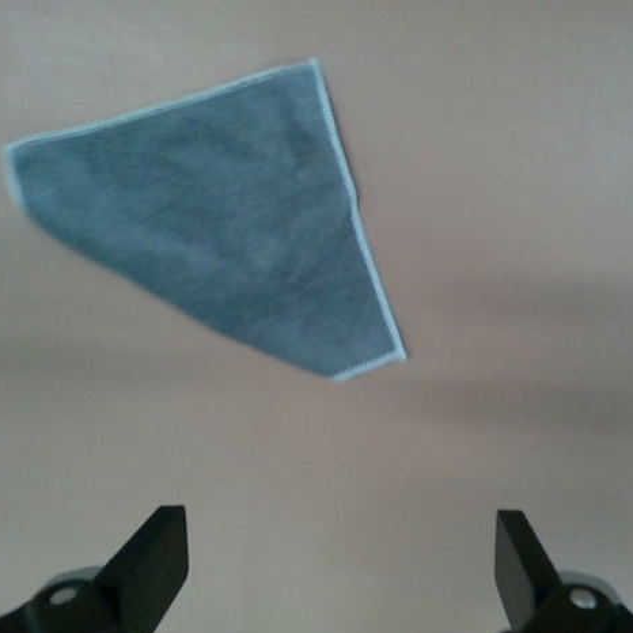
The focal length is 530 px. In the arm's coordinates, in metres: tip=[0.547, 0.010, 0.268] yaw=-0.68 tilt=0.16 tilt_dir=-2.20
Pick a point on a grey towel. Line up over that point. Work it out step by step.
Grey towel: pixel (216, 196)
Where the gripper would land: (360, 311)
Error right in the image ~ -0.104 m
Error up in the image ~ 0.091 m
Image right, in the arm's axes = (cos(yaw), sin(yaw)) = (cos(-0.68), sin(-0.68)) = (0.778, -0.629)
Image up, in the arm's axes = (-sin(yaw), cos(yaw)) = (0.629, 0.778)
Move = error right * image right + error up * image up = -0.104 * (0.778, -0.629) + 0.091 * (0.629, 0.778) = (-0.024, 0.136) m
Target = tip + move = (0.547, 0.010) + (-0.024, 0.136) = (0.523, 0.146) m
Distance to move = sqrt((-0.024)**2 + 0.136**2) = 0.138 m
Lined up before the move (within 0.02 m)? 0.138 >= 0.02, so no
